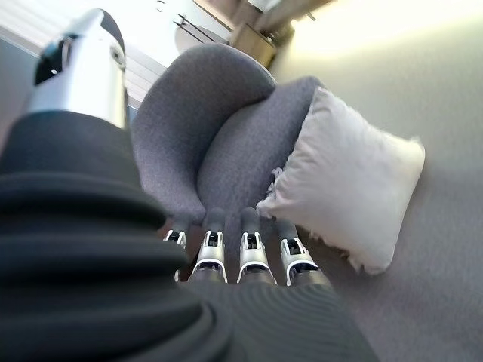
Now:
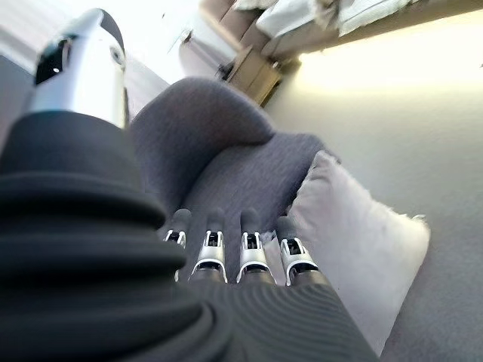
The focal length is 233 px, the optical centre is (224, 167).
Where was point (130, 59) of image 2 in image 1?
[130, 50]
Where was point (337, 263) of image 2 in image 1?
[341, 176]
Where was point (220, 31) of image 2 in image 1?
[212, 12]
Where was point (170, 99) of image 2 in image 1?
[175, 72]
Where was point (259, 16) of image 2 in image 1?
out of view
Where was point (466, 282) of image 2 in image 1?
[461, 183]
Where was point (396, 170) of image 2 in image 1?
[392, 107]
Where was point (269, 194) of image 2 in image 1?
[276, 134]
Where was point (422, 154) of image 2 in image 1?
[414, 88]
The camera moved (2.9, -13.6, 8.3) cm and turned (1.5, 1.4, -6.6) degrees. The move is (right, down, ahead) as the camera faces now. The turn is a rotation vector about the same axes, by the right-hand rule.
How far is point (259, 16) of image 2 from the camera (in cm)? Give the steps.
In image 1: out of view, so can't triangulate
Estimated depth: about 198.6 cm
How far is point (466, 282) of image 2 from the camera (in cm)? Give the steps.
In image 1: (461, 183)
Lens distortion: too large to triangulate
Estimated depth: about 54.2 cm
